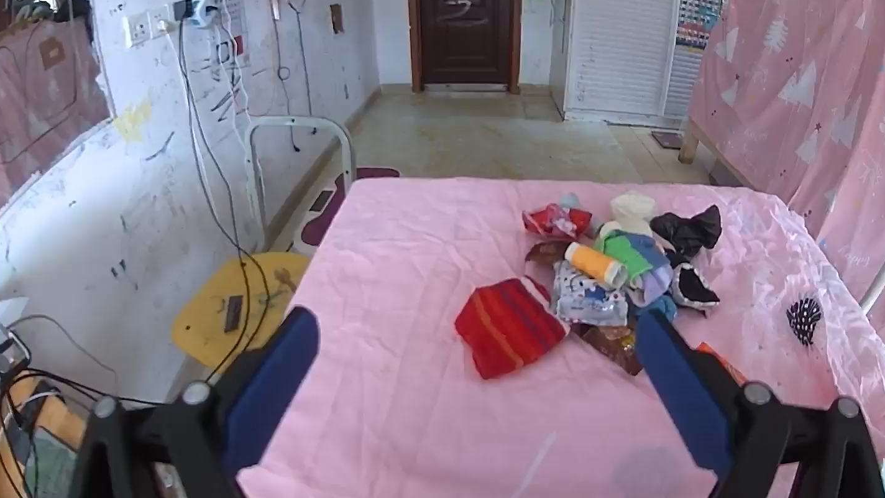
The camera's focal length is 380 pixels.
Set the gripper width for the red striped cloth near <506, 322>: how wide is it, in cm? -> About 6.4 centimetres.
How far from the wrinkled pink cloth near <406, 465> is the red striped cloth near <506, 322>, in cm? -> About 11.9 centimetres.
Tell me how far into the scene the red striped cloth near <506, 322> sits, measured from the camera. Give it in cm. -> About 25.8 centimetres.
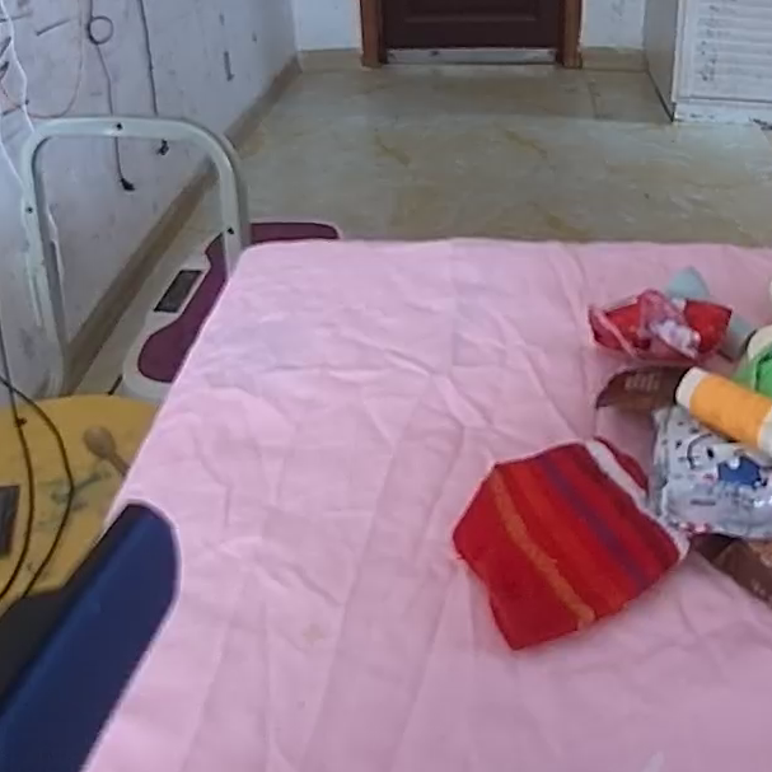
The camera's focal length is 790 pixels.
How far from the red striped cloth near <560, 537> is the yellow roll near <757, 422>, in cm? -> About 7.7 centimetres.
Tell me how far into the scene the yellow roll sits, measured from the camera. Give it in cm. -> About 24.8 centimetres.
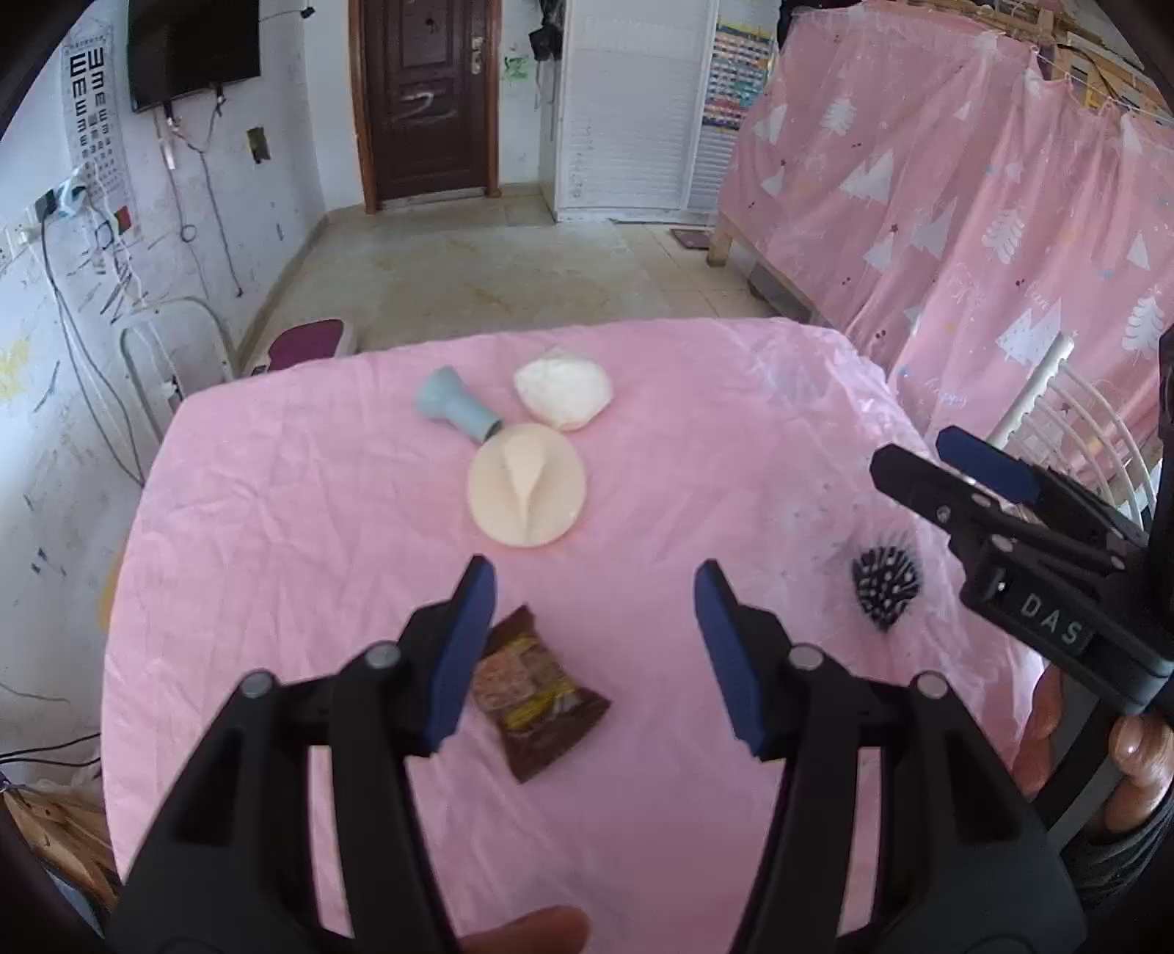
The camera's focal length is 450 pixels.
How far from the white tissue wad near <564, 389> is the brown snack wrapper near <523, 690>, in cm? -> About 15.7 centimetres.
Tell me how far into the scene the pink cloth near <303, 511> sits, measured from the camera. Give it in cm. -> About 21.1 centimetres.
